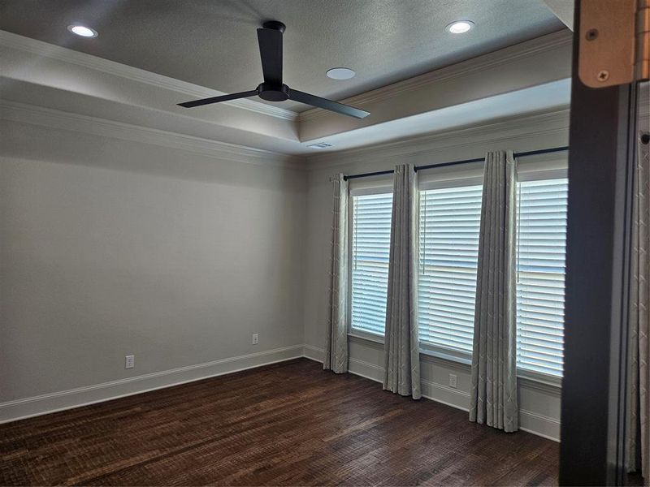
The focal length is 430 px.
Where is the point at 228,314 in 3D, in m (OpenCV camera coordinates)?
(-1.15, 0.85, 5.14)

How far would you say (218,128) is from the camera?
13.9ft

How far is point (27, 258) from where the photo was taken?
375 cm

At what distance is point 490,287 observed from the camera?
12.4ft

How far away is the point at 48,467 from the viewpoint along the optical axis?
2975 millimetres

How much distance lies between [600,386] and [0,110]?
4.47 m

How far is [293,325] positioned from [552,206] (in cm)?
352

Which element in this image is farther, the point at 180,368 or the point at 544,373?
the point at 180,368

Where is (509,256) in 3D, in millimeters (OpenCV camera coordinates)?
(1573, 107, 3672)

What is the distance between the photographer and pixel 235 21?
272 centimetres

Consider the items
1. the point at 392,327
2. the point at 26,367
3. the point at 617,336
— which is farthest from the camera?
the point at 392,327

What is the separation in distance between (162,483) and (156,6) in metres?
3.00

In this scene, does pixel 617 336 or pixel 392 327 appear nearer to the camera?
pixel 617 336

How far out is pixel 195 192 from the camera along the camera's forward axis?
482 cm

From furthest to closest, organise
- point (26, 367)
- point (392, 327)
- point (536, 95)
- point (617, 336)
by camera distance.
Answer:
1. point (392, 327)
2. point (26, 367)
3. point (536, 95)
4. point (617, 336)

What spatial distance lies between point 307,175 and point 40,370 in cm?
372

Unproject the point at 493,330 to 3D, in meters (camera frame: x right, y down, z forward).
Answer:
(1.47, 0.76, 3.75)

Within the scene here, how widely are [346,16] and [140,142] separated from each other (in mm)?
2677

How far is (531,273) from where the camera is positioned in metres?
3.66

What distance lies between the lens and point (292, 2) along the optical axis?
2498mm

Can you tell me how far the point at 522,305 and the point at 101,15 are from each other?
3.79 meters

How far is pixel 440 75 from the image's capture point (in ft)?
11.4
